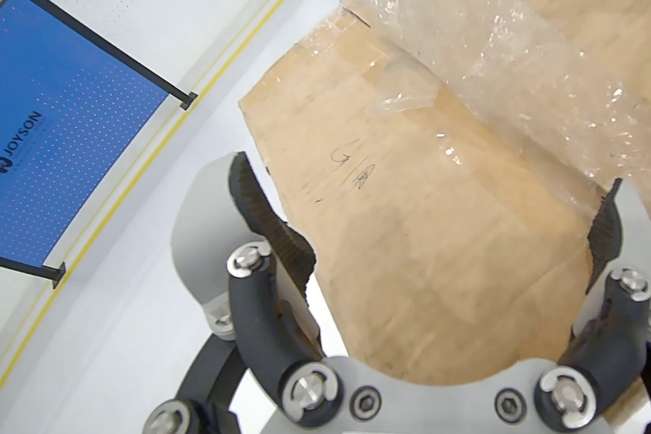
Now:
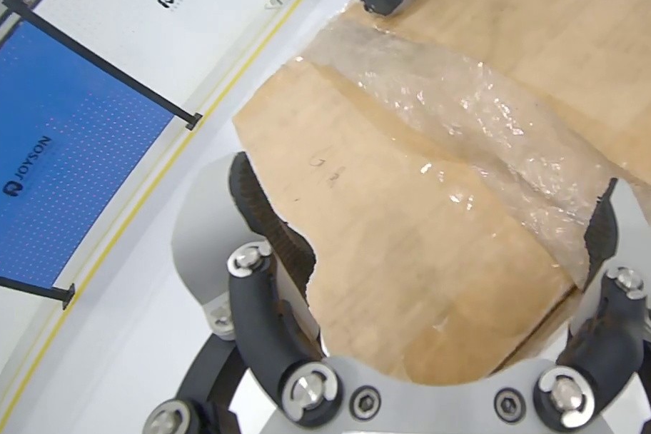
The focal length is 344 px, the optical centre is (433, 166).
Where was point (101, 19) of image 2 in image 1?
out of view
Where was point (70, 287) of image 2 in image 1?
[60, 265]
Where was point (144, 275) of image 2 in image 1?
[136, 256]
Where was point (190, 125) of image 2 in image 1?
[184, 105]
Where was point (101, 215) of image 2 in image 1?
[93, 194]
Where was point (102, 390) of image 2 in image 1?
[92, 372]
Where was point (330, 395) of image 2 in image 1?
on the gripper
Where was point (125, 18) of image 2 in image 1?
out of view
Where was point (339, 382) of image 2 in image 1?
on the gripper
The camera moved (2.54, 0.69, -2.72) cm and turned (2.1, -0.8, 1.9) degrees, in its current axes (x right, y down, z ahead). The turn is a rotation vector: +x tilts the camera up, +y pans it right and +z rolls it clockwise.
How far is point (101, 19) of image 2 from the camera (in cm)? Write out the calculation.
Same point in image 1: out of view, so can't triangulate
Depth by eye: about 186.6 cm
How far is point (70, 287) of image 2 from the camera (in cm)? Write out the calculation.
Same point in image 1: (60, 265)
Lens distortion: too large to triangulate
Depth by eye: about 205.1 cm
